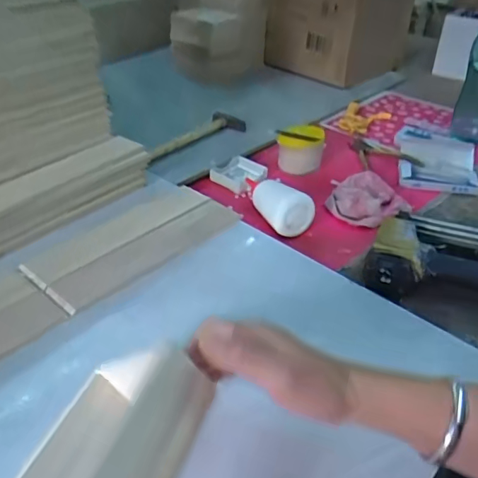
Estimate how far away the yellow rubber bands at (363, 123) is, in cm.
99.8
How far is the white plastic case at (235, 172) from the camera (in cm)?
82.5
